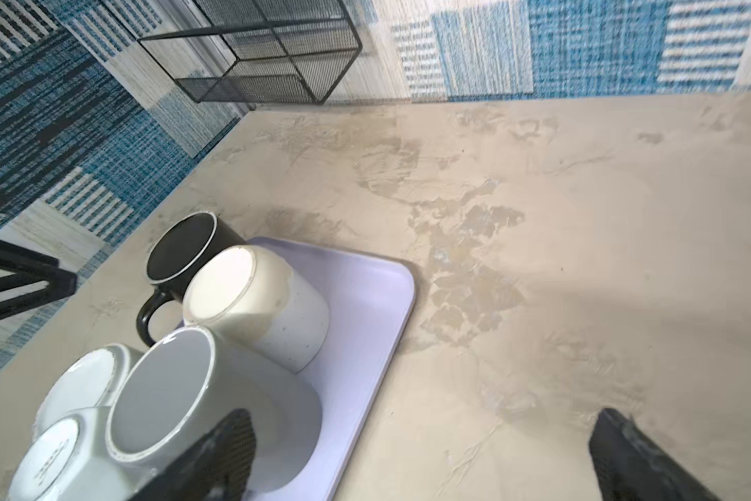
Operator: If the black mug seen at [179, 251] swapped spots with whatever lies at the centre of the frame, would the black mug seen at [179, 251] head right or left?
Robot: right
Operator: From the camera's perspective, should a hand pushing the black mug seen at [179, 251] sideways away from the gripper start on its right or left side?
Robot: right
